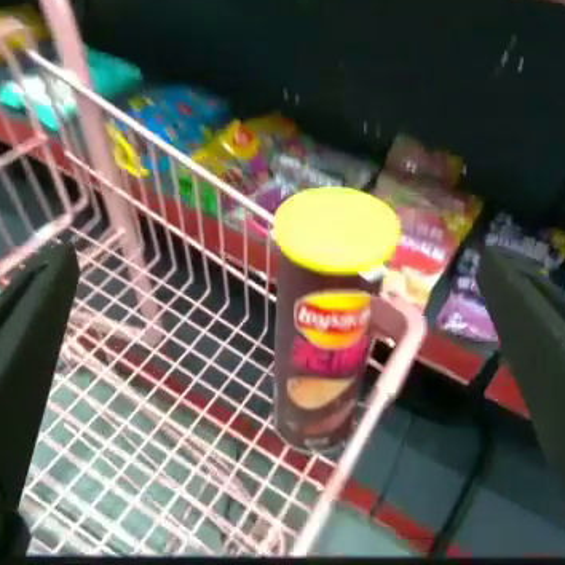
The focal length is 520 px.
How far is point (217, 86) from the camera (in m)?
0.890
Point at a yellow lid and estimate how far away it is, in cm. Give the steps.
Location: (335, 224)
Edge pixels: (273, 230), (399, 230)
Size in pixels = 399 - 273 = 126 px
Real size: about 7.0 cm
Depth = focal length * real size / size in pixels = 520 * 7.0 / 126 = 28.9 cm
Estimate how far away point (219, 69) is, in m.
0.866
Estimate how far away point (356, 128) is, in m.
0.821
